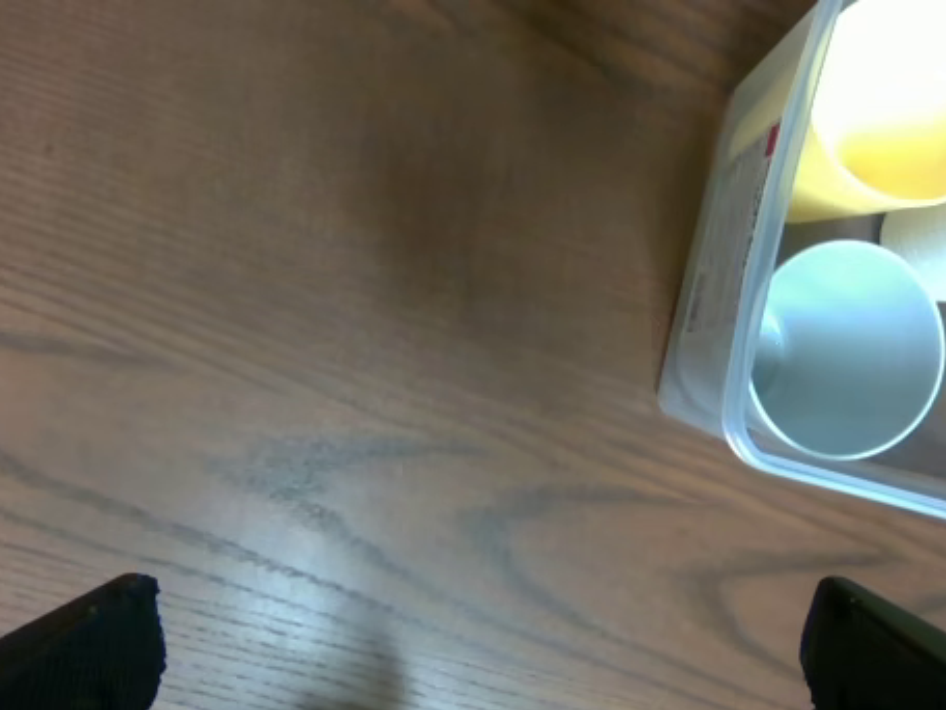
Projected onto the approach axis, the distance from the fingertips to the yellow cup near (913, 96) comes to 8.1 inches.
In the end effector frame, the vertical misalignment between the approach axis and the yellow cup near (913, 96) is 2.2 inches up.
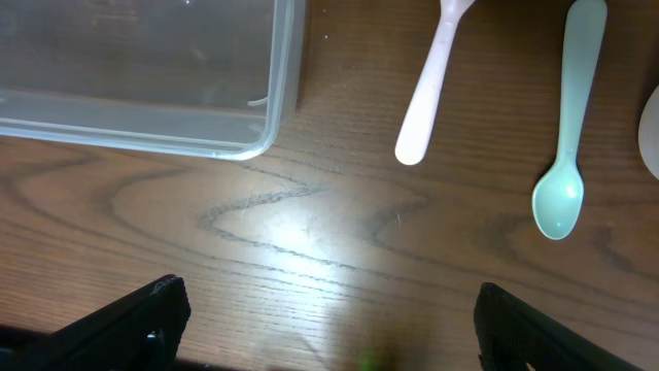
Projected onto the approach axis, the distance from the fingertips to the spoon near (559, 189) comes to 5.5 inches.
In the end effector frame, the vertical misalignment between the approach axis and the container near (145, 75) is 1.6 inches up.
